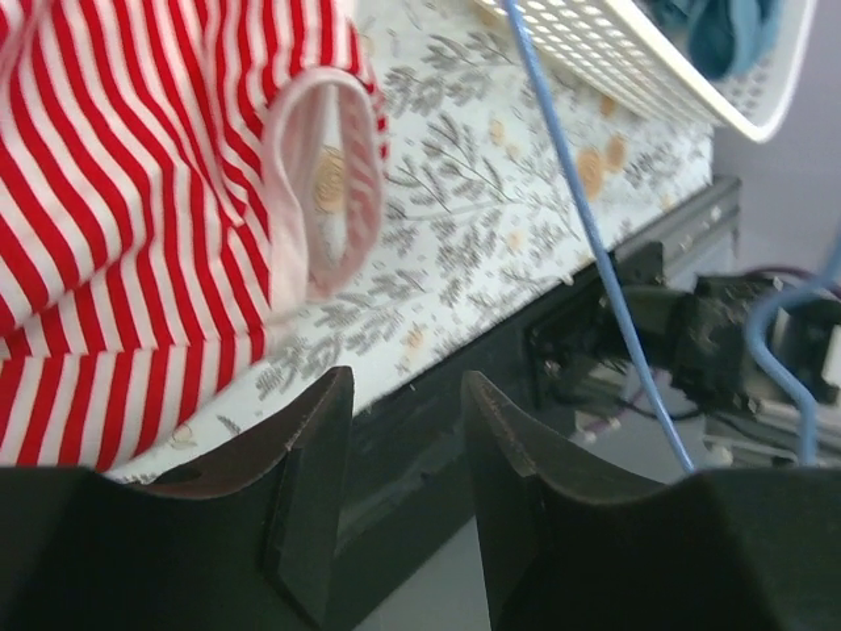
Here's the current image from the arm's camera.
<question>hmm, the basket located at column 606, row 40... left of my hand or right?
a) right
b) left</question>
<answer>a</answer>
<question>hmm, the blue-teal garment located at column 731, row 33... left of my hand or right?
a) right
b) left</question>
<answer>a</answer>
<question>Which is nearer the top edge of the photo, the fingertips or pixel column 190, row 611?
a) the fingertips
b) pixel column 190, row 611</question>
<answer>a</answer>
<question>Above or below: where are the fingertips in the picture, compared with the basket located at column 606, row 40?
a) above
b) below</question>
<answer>b</answer>
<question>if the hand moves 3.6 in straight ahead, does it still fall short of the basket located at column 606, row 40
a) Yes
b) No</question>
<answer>a</answer>
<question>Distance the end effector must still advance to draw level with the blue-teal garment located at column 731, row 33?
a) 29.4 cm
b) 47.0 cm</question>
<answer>a</answer>
